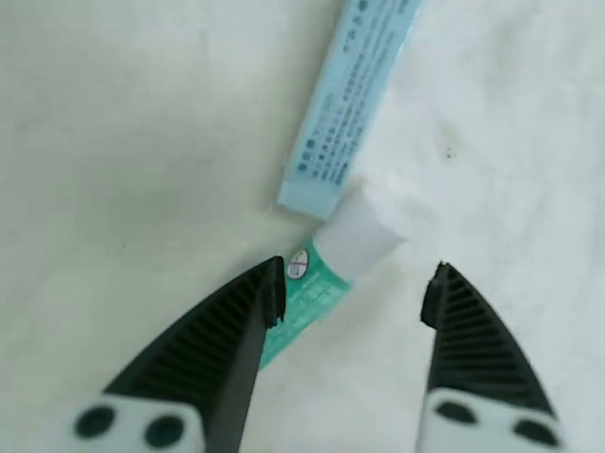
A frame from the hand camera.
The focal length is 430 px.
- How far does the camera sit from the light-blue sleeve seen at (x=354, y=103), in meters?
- 0.128 meters, roughly.
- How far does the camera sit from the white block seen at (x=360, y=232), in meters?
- 0.141 meters, roughly.
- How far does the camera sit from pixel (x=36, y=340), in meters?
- 0.176 meters, roughly.
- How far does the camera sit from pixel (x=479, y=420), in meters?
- 0.074 meters, roughly.
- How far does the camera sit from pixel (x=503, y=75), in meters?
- 0.125 meters, roughly.
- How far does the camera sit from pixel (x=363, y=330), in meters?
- 0.163 meters, roughly.
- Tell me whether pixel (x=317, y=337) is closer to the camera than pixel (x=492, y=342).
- no
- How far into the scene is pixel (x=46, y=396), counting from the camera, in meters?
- 0.188 meters or so.
